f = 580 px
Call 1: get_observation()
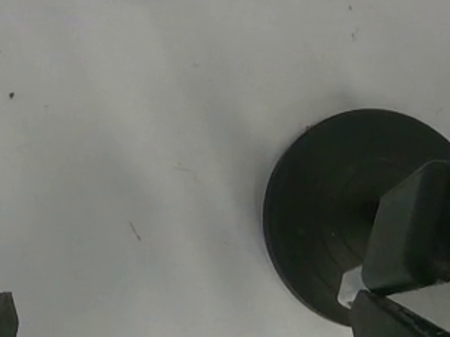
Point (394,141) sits 30.2cm from the camera.
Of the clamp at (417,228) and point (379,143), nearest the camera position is the clamp at (417,228).
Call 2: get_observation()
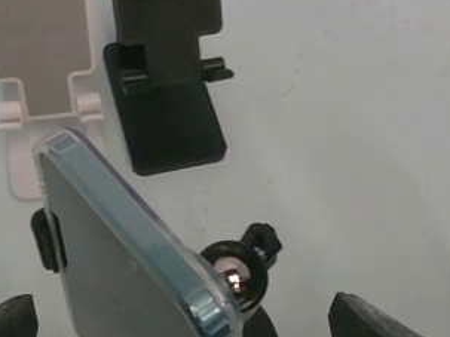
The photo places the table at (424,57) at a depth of 50.2cm.
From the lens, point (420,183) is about 44.2cm away.
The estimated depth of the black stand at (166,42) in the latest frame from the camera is 37.0cm.
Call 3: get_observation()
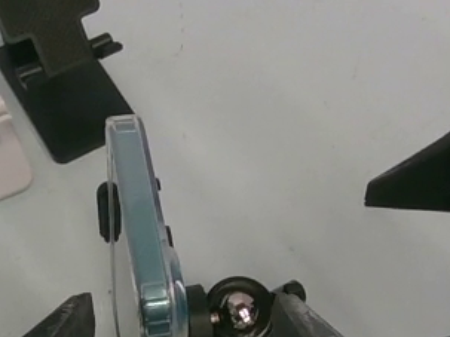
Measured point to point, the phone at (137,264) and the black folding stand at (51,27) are 27.9cm apart.
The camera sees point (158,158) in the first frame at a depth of 29.3cm.
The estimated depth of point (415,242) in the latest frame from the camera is 42.9cm.
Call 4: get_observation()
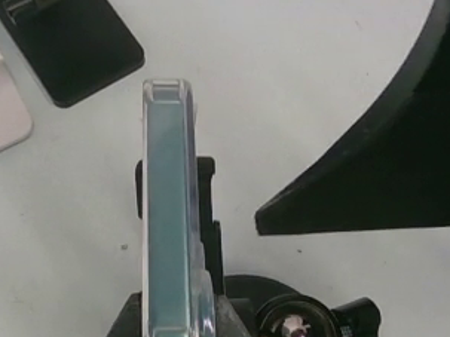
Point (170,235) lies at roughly 11.4cm from the camera.
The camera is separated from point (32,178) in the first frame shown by 28.1cm.
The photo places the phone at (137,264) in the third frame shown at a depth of 14.1cm.
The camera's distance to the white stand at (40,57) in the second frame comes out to 35.2cm.
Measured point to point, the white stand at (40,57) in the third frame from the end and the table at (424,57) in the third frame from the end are 31.5cm apart.
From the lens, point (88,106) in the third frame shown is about 43.8cm away.
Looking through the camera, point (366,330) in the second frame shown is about 11.6cm away.
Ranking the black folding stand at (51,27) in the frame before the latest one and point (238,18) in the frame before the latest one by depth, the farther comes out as point (238,18) in the frame before the latest one.
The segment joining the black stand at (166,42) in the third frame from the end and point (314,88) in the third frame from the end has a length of 14.6cm.
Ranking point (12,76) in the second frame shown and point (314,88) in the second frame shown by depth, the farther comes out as point (314,88) in the second frame shown.
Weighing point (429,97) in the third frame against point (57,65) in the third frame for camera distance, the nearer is point (57,65) in the third frame.
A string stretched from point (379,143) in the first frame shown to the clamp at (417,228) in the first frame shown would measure 18.0cm.
